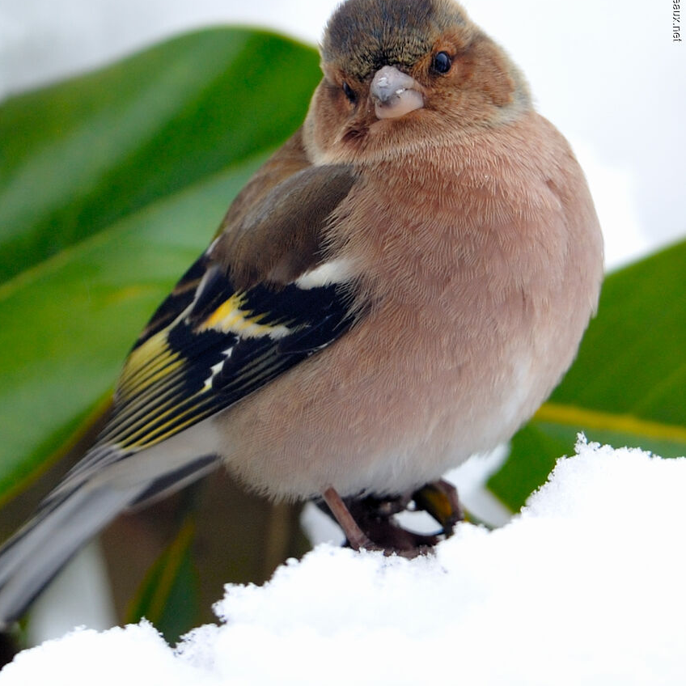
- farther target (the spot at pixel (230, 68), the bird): spot at pixel (230, 68)
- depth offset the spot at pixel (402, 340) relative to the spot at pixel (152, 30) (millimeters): -83
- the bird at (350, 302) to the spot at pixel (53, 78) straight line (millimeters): 94
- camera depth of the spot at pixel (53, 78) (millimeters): 304
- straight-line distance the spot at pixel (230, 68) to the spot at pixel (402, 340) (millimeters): 79
